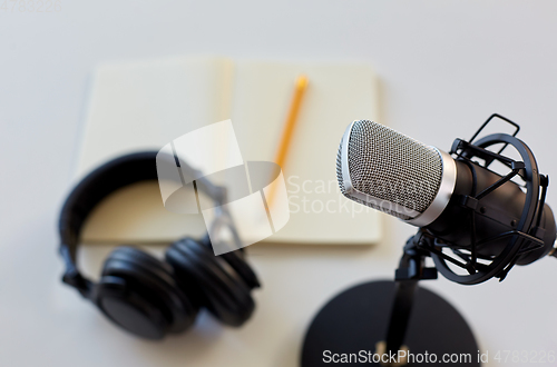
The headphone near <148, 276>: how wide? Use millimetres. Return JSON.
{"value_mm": 171}
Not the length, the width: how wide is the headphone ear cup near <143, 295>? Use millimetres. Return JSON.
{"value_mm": 82}
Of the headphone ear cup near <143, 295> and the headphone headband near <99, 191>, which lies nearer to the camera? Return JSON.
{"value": "headphone ear cup"}
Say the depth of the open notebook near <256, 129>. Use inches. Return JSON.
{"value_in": 24.0}
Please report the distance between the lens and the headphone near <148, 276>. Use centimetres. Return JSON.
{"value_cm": 47.4}
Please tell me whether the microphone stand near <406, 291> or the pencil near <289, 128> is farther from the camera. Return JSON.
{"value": "pencil"}
